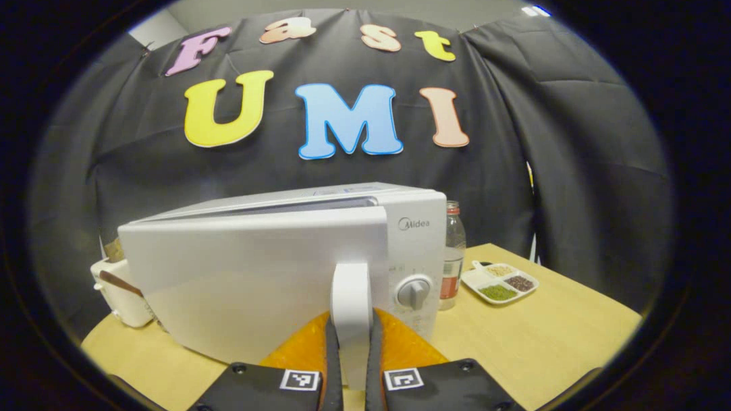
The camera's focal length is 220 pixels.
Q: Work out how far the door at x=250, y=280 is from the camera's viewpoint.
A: Around 4.6 in.
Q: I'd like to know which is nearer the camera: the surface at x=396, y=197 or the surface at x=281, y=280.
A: The surface at x=281, y=280.
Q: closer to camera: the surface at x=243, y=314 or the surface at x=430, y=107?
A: The surface at x=243, y=314.
